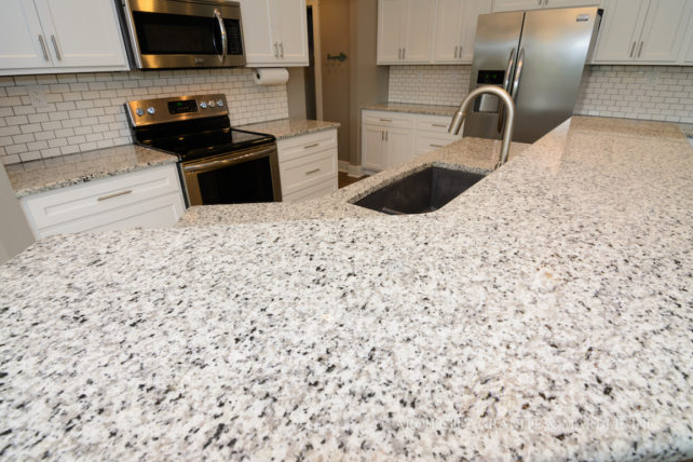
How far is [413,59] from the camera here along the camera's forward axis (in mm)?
4093

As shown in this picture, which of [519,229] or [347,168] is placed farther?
[347,168]

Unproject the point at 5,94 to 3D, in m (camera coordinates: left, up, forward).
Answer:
(1.91, 0.77, 1.96)

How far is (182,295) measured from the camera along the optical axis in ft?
1.49

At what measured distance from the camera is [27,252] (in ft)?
1.87

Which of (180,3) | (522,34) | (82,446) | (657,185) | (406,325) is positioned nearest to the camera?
(82,446)

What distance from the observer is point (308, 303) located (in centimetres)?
44

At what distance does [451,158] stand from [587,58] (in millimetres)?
2246

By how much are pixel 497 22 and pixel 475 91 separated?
2.44 metres

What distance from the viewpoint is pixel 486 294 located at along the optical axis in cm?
45

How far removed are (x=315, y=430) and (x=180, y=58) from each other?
2605 millimetres

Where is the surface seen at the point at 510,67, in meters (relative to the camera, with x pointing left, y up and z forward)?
(-1.47, 1.47, 3.13)

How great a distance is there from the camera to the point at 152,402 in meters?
0.31

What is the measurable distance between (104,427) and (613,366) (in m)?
0.46

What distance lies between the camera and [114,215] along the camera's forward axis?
76.9 inches

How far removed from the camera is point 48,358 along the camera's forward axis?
1.16 ft

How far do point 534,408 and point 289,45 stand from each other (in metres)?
3.29

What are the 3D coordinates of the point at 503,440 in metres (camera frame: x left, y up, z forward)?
(-0.12, -0.17, 0.28)

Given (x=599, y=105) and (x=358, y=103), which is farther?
(x=358, y=103)

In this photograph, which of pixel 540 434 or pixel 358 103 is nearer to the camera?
pixel 540 434

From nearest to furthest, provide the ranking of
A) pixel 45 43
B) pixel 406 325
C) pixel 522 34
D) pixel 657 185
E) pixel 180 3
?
pixel 406 325 < pixel 657 185 < pixel 45 43 < pixel 180 3 < pixel 522 34

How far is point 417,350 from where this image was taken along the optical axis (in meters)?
0.36

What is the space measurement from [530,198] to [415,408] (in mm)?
640
